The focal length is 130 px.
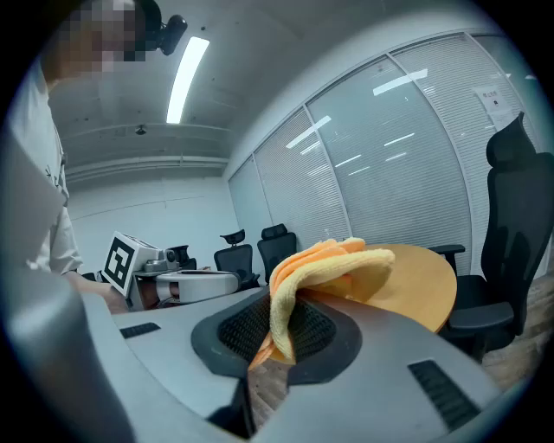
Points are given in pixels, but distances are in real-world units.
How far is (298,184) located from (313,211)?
0.38 m

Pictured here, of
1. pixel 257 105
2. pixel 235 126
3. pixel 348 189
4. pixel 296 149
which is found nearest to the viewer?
pixel 348 189

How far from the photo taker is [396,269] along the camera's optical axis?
1.603ft

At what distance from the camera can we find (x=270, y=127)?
1.68 meters

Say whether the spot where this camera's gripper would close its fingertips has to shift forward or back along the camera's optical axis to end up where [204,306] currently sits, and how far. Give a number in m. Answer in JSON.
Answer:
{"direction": "back", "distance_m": 0.036}

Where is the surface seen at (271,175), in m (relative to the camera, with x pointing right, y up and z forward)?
(-0.111, 0.655, 1.828)

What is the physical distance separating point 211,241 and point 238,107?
2.74 m

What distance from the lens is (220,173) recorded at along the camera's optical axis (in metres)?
2.91

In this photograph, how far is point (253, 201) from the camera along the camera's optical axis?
2.23 metres

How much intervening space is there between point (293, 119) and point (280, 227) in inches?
55.19

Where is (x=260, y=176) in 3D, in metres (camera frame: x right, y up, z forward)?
(-0.301, 0.707, 2.006)

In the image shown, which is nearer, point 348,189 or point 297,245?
point 348,189

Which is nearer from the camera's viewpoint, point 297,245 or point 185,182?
point 297,245

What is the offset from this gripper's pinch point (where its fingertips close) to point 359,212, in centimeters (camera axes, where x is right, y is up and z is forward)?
(75.0, 12.9, 99.2)

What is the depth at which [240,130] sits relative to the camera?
2203 mm

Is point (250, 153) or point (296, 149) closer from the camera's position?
point (296, 149)

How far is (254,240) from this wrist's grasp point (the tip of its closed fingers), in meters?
2.34

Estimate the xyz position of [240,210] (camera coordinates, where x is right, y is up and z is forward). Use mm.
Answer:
(-790, 201, 2594)

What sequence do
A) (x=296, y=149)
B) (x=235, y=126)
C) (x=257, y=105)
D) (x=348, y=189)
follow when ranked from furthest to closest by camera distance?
(x=235, y=126) > (x=257, y=105) > (x=296, y=149) > (x=348, y=189)

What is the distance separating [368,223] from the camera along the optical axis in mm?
1054

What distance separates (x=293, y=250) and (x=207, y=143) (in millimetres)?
3094

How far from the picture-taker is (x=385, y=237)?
3.129ft

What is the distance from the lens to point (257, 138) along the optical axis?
1913 mm

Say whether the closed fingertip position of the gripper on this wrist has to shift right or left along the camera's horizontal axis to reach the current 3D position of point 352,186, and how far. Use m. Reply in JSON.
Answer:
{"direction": "right", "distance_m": 0.692}

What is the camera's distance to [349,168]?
109.8cm

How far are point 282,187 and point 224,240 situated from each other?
168.3 centimetres

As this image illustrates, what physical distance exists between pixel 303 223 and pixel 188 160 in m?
2.44
